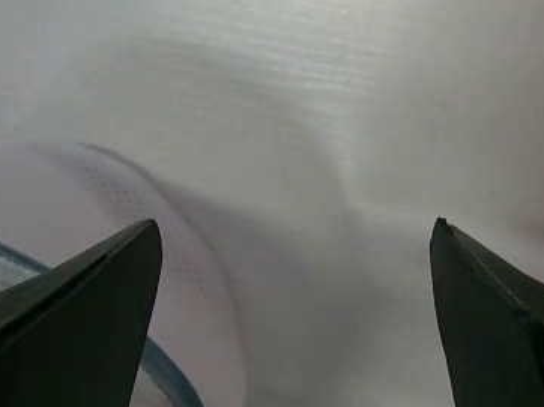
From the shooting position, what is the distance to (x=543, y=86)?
0.710 feet

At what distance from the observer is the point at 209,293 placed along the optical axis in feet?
0.870

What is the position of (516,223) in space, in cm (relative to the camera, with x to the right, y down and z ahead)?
(9.8, 0.8, 23.2)

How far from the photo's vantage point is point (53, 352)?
0.310 ft

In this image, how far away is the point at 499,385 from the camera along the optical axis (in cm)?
9.2

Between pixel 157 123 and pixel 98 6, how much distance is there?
0.060 meters

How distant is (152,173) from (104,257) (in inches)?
6.53

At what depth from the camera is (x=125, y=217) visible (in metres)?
0.262

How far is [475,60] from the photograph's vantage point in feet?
0.731

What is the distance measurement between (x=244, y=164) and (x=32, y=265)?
0.102 meters

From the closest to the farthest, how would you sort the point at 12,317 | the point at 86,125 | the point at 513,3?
the point at 12,317
the point at 513,3
the point at 86,125

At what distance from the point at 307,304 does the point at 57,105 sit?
153 millimetres

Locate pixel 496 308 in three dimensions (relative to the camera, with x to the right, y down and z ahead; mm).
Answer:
(36, 17, 92)

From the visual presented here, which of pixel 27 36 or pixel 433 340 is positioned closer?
pixel 433 340

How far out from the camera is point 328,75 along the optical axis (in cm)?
24.4

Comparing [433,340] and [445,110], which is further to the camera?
[433,340]

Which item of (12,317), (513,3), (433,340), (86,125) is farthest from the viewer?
(86,125)

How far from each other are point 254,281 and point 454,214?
96 millimetres

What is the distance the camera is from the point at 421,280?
0.820 feet

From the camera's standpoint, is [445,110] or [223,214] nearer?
[445,110]

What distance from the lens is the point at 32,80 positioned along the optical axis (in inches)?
11.53

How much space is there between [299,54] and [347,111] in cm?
3.2

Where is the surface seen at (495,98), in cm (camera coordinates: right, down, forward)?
(8.7, -4.1, 22.3)
